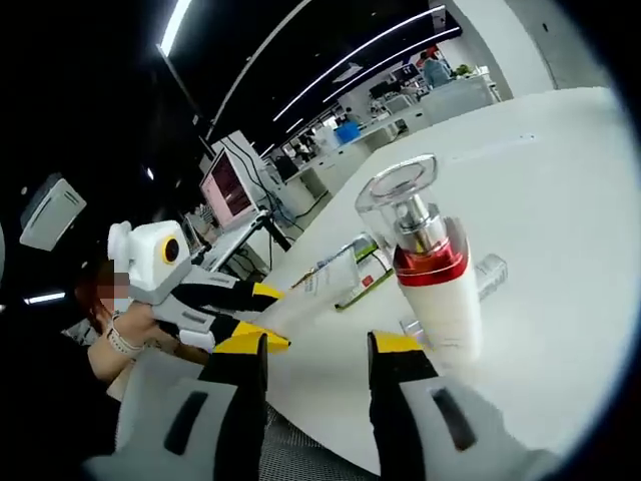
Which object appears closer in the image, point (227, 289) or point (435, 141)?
point (227, 289)

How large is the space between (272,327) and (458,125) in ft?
2.908

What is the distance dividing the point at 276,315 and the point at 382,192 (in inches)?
5.49

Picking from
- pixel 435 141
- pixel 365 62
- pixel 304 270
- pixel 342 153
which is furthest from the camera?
pixel 365 62

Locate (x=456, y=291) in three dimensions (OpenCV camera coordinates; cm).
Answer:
(6.6, 2.4, 8.3)

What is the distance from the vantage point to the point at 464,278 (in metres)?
0.080

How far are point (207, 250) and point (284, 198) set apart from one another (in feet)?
7.984

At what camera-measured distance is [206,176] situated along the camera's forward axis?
69.6 cm

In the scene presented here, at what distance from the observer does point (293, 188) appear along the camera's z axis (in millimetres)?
3567

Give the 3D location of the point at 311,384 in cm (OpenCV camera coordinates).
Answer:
(-0.8, 17.0, 20.7)

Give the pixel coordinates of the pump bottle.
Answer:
(438, 281)

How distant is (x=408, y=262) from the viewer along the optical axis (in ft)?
0.299

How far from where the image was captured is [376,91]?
3824mm

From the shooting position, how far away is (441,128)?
0.692 metres

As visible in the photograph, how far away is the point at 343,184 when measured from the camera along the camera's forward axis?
2936 millimetres

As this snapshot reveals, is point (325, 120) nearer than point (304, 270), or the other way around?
point (304, 270)

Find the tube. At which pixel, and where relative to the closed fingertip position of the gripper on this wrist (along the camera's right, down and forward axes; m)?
(326, 286), offset (-0.006, -0.020, 0.032)

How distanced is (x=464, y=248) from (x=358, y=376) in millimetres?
174

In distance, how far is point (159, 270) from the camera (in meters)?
0.150
